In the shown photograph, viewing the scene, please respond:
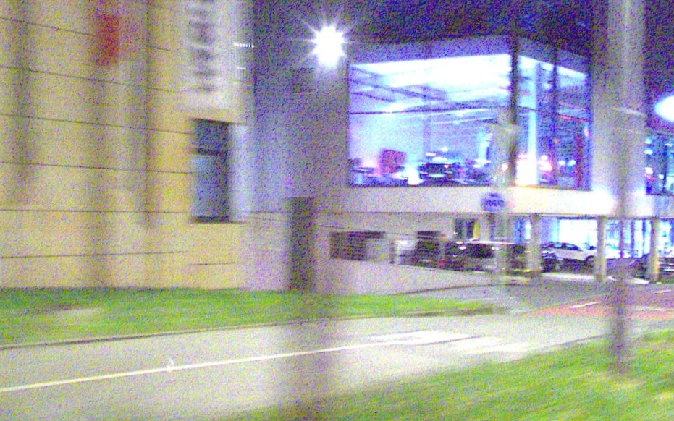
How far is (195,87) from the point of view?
13.3 meters

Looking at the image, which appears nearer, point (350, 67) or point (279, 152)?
point (350, 67)

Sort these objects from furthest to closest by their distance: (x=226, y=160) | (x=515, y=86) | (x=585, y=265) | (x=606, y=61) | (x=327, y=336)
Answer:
1. (x=585, y=265)
2. (x=606, y=61)
3. (x=226, y=160)
4. (x=515, y=86)
5. (x=327, y=336)

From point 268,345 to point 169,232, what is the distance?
7337mm

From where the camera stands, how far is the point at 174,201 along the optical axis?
15478mm

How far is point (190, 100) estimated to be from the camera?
43.5 feet

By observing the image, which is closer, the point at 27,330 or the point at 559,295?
the point at 27,330

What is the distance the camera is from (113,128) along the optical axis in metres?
14.3

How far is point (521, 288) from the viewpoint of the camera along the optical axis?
2237 centimetres

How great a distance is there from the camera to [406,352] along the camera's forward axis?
873 cm

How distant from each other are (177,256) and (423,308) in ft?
17.7

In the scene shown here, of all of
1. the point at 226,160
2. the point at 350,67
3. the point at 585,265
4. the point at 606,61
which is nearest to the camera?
the point at 350,67

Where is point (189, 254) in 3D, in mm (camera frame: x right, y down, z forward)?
(-3308, 955, 15813)

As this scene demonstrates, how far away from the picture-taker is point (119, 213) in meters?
14.4

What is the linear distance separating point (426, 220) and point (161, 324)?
36104 mm

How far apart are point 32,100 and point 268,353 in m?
7.75

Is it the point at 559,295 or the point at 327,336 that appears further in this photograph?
the point at 559,295

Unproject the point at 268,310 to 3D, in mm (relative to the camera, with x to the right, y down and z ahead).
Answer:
(-1072, 1514, 11213)

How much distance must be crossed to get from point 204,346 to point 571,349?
4.31 meters

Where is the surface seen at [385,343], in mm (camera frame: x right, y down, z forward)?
(586, 1636, 9373)

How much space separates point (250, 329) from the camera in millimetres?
9958

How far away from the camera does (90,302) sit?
910cm

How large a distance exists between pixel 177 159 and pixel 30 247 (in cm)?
396
